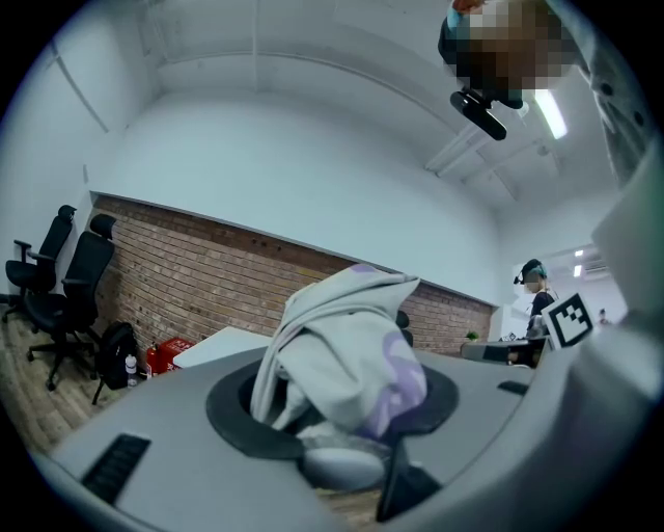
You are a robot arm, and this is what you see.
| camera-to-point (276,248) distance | 109 cm |
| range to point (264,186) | 99 cm |
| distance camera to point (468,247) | 144 cm |
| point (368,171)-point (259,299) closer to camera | point (259,299) |
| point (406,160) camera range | 140 cm |
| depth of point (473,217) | 159 cm |
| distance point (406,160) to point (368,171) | 60 cm |
